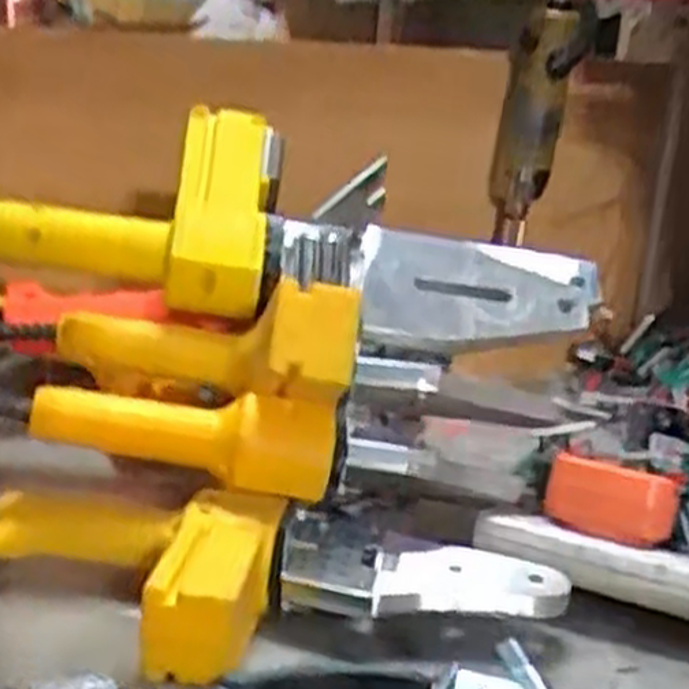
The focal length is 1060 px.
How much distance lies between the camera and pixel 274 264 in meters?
0.571

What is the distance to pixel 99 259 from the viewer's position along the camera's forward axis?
57.2 cm

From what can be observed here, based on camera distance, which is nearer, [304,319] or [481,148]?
[304,319]

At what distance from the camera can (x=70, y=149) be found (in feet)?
2.724

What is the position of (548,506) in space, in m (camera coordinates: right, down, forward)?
(0.105, 0.084, 0.550)

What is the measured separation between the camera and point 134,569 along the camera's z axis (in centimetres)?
52.2

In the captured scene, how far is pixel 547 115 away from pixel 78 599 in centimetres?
48.5

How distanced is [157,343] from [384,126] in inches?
13.05

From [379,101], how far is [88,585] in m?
0.436

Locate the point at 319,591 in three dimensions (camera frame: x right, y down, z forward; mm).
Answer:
(-12, 116, 497)

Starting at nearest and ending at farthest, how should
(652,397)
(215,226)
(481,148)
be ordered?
(215,226) < (652,397) < (481,148)

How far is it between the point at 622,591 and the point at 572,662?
45 millimetres

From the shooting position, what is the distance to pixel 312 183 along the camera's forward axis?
0.873 m

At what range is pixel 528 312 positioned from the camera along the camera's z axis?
0.596m

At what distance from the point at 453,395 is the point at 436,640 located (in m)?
0.131

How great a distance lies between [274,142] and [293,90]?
0.207m

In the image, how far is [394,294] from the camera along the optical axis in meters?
0.602

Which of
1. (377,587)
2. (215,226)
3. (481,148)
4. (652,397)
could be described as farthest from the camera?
(481,148)

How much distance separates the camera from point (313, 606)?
502mm

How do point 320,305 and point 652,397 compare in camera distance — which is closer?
point 320,305

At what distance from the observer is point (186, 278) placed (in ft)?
1.834

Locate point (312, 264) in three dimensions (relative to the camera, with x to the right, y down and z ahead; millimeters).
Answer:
(-18, -44, 593)

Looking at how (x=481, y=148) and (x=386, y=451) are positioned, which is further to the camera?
(x=481, y=148)
